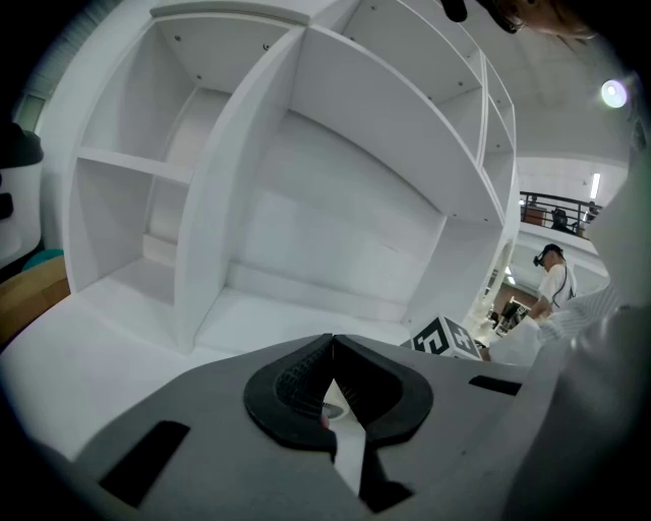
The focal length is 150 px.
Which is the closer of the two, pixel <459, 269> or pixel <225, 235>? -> pixel <225, 235>
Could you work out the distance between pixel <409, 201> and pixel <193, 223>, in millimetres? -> 573
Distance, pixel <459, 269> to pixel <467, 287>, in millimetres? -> 75
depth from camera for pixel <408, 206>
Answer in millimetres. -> 482
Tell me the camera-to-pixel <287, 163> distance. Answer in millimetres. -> 340
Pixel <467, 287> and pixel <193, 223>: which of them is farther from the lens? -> pixel <467, 287>
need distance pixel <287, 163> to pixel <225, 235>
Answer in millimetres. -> 232
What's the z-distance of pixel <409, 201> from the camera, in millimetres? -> 478
